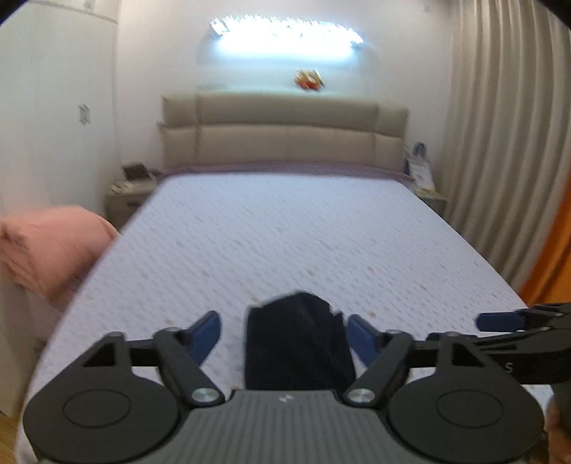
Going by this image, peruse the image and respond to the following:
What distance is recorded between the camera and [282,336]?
0.531 meters

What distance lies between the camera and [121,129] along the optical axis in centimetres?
169.4

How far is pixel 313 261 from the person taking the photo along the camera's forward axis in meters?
0.968

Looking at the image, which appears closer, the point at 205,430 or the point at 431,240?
the point at 205,430

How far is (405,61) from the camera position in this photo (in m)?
1.569

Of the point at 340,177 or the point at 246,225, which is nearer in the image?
the point at 246,225

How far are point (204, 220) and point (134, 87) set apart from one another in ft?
4.734

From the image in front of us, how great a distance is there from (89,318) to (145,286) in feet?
0.713

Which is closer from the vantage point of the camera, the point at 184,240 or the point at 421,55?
the point at 184,240

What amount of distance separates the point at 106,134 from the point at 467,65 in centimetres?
282.8

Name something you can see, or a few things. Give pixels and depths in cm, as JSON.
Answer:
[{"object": "bed", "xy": [286, 232], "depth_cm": 113.2}]

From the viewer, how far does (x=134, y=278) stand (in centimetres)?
77.7

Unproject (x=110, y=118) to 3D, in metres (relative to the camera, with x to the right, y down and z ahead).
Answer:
(-1.380, -1.056, 1.545)

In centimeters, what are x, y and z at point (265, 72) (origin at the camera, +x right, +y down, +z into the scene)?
(-16.2, -134.5, 164.7)

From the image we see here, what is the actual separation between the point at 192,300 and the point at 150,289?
15.3 centimetres

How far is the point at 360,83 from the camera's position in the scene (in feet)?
5.672

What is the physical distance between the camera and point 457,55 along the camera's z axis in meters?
1.376

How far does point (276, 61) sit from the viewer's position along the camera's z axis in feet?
5.273
